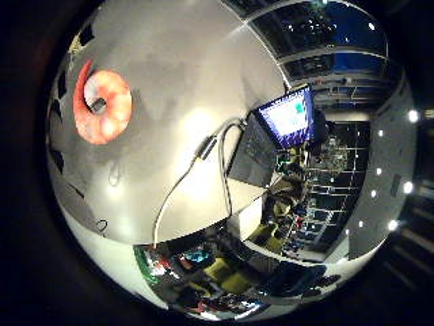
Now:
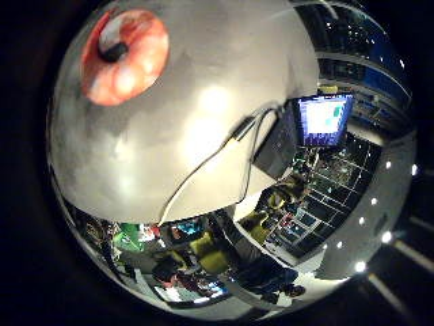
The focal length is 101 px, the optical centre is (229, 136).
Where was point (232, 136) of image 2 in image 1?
[197, 156]
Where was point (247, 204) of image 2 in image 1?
[250, 220]
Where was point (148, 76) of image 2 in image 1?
[121, 123]
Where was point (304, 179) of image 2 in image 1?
[299, 179]
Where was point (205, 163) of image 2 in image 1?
[178, 185]
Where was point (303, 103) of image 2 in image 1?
[264, 111]
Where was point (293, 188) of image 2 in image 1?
[292, 190]
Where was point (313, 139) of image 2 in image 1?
[289, 139]
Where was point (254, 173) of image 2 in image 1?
[235, 185]
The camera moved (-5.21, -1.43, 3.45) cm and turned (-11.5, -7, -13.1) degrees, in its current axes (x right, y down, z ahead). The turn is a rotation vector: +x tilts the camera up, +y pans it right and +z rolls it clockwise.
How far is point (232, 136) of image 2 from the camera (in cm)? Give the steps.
Same point in image 1: (197, 156)
Lens distortion: small
Corrected for the turn = (197, 156) rotated by (11.5, 7, 13.1) degrees = (209, 129)
Disparity in x = 209 - 232 = -23 px
Pixels from centre = 209 - 229 = -20 px
Depth = (focal length · move right - pixels from centre · move ahead) / disparity = (101 · (-5.21) - (-20) · 3.45) / (-23) = (-526.21 - (-69)) / (-23) = -457.21 / (-23) = 19.9 cm
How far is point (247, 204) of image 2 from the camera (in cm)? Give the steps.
Same point in image 1: (250, 220)
Lens distortion: too large to triangulate
Estimated depth ≈ 117.6 cm
